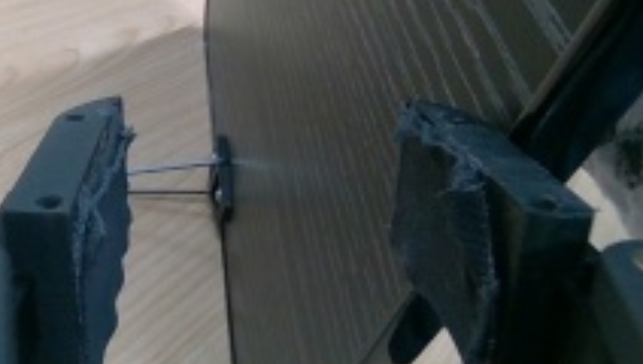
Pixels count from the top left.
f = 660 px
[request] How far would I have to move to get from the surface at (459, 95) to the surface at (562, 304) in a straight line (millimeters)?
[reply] 34 mm.
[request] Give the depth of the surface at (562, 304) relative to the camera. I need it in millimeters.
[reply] 78 mm.
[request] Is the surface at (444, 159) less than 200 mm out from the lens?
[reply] Yes.
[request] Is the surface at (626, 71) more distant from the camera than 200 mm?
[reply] No.
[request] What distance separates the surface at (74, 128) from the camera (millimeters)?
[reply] 95 mm.
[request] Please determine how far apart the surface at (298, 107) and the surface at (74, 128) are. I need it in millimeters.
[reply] 125 mm.
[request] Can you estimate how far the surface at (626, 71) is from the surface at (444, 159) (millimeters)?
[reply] 22 mm.
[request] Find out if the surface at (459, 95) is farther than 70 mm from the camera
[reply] Yes.
